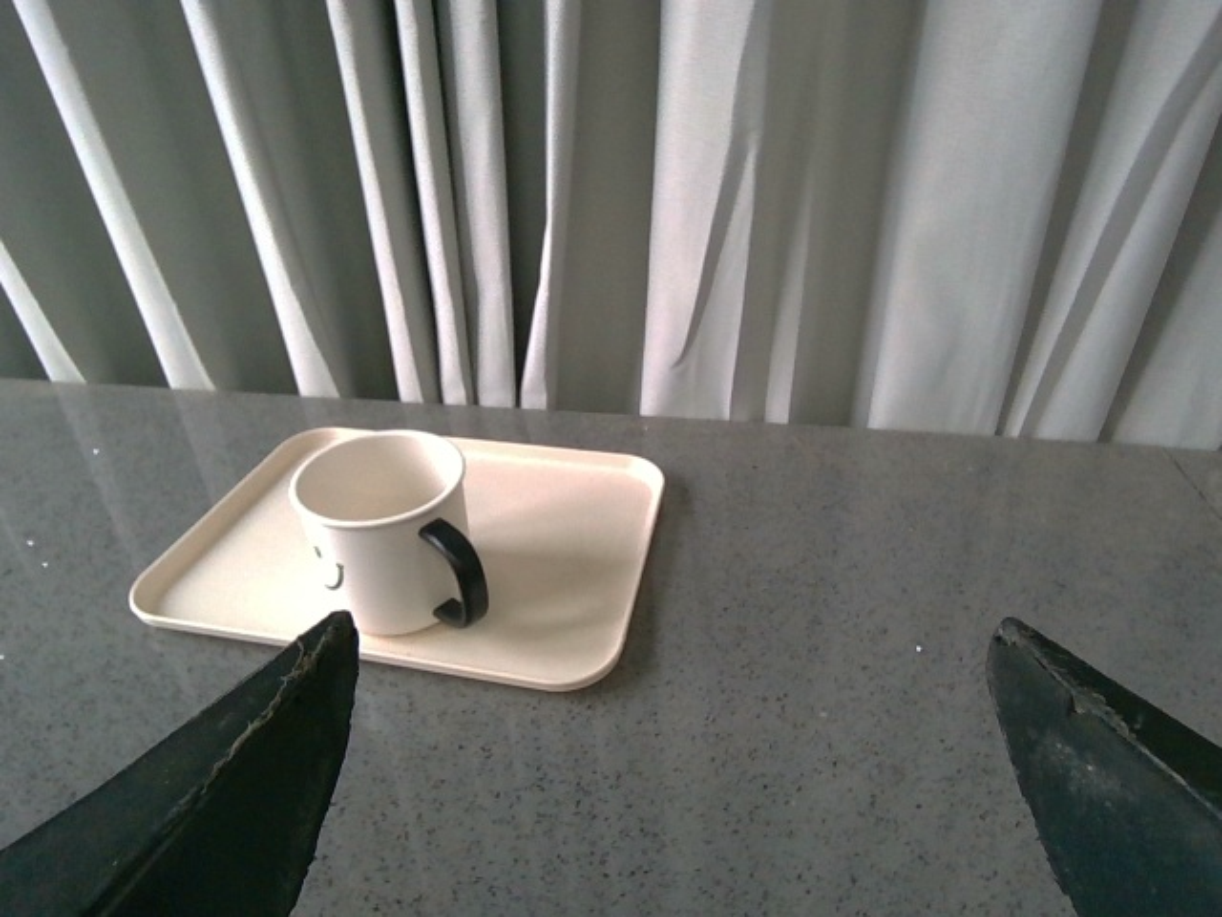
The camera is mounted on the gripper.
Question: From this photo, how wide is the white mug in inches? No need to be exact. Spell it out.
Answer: Three inches.

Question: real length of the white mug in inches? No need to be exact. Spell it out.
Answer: Five inches.

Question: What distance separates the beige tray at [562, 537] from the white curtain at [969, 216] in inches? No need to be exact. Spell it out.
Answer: Fourteen inches.

